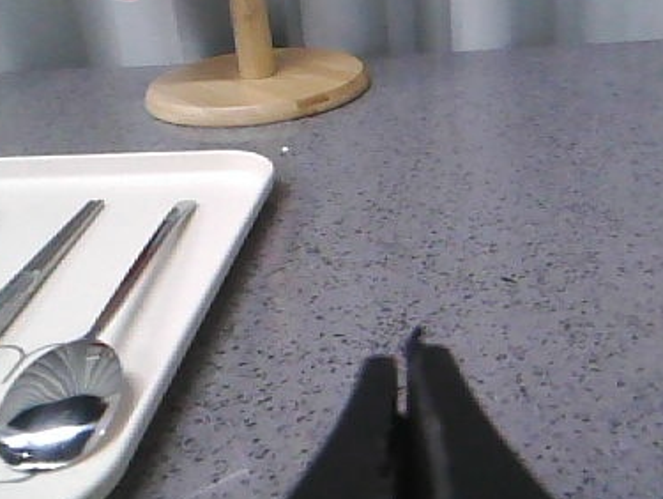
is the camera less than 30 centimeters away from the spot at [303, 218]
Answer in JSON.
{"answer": false}
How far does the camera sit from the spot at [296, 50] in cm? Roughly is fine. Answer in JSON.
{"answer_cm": 64}
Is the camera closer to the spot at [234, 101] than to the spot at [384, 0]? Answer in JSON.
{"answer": true}
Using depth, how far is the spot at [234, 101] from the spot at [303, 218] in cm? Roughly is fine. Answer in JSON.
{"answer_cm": 16}
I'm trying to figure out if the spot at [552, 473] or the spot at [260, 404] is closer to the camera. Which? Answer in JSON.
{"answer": "spot at [552, 473]"}
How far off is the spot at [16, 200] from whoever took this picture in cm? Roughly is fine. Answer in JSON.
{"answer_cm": 45}
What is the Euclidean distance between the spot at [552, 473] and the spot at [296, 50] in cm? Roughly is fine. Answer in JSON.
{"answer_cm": 46}
